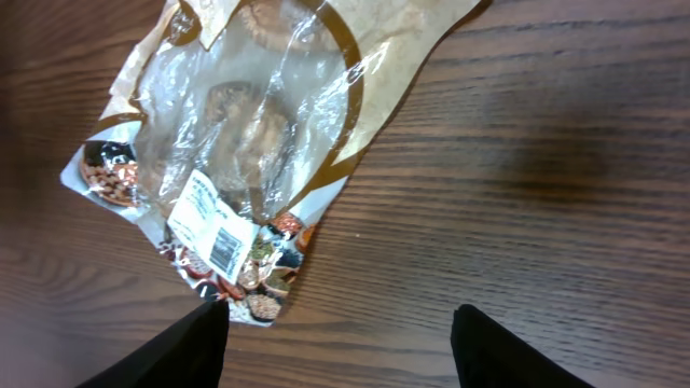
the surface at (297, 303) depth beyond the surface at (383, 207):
3.5 centimetres
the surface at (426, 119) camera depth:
14.0 centimetres
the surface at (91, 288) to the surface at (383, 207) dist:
28.4 centimetres
